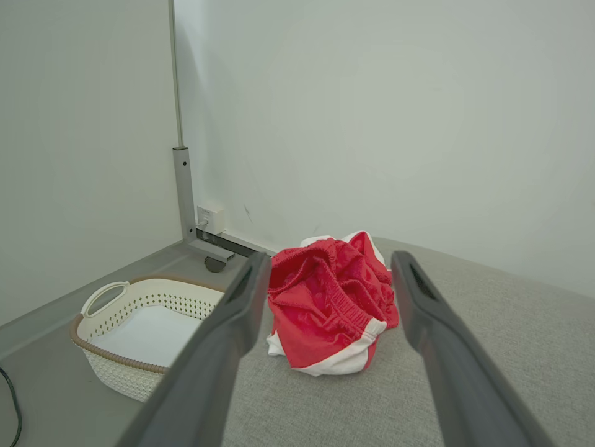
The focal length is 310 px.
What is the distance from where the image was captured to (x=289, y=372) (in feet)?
0.909

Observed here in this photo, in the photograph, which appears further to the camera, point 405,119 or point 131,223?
point 131,223

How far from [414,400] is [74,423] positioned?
59.1 cm

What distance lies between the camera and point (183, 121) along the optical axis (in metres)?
1.044

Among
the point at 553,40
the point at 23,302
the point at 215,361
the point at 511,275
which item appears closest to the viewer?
the point at 215,361

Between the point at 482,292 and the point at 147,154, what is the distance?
2.723 ft

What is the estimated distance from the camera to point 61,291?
2.429 feet

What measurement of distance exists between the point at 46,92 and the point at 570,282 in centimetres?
115.1

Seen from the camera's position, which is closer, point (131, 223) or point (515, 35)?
point (515, 35)

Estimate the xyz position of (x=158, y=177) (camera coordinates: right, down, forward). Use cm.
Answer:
(-38.8, -13.1, 88.6)

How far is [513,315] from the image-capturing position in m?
0.338

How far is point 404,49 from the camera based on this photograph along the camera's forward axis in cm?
63.5

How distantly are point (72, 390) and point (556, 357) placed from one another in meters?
0.769

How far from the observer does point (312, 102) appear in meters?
0.788

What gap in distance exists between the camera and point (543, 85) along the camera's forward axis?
533 millimetres

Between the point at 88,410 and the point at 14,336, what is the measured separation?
27.7 centimetres

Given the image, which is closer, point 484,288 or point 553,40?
point 484,288

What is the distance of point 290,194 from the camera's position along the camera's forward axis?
0.925m

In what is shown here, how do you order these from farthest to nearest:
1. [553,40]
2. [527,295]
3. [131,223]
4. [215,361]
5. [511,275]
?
1. [131,223]
2. [553,40]
3. [511,275]
4. [527,295]
5. [215,361]

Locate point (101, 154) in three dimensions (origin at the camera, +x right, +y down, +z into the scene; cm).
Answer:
(-45.5, -16.0, 73.7)

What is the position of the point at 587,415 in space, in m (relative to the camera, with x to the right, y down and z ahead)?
(0.233, 0.156, 0.223)

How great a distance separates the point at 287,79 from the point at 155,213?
528 millimetres

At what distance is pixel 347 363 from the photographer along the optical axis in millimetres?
252
